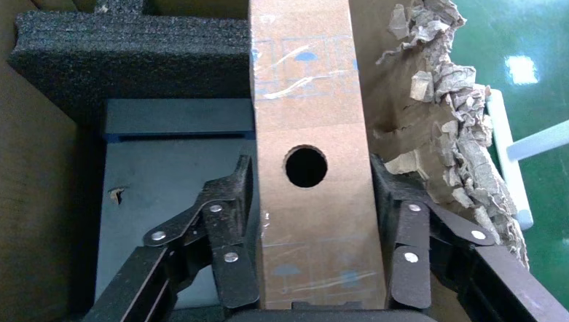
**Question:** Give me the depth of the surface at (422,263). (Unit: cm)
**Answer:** 8.6

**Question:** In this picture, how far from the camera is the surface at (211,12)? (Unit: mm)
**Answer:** 331

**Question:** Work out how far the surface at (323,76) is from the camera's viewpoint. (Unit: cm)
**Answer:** 14.1

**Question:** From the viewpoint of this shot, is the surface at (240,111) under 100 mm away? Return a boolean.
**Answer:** false

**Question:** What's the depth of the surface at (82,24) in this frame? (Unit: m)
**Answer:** 0.267

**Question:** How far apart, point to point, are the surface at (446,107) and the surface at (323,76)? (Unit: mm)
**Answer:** 53

